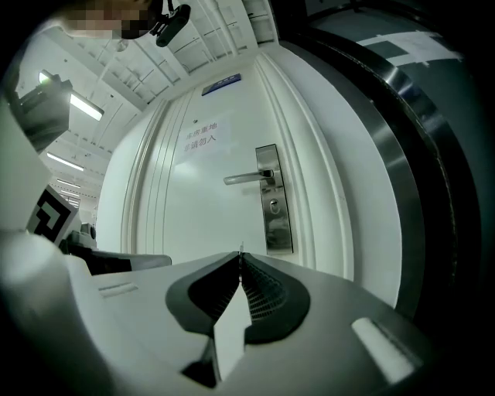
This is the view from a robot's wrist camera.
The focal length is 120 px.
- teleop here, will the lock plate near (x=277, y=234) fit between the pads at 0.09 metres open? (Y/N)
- Y
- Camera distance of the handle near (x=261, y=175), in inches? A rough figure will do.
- 11 inches
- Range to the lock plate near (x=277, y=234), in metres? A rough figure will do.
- 0.29 metres
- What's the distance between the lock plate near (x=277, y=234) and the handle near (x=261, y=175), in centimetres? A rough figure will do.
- 16 centimetres
